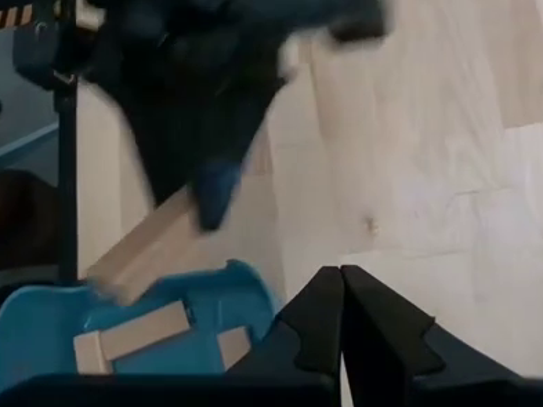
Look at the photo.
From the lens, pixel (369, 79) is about 0.37 meters away.
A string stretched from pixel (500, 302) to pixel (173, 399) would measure 0.33 meters.
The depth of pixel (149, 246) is 0.19 meters.
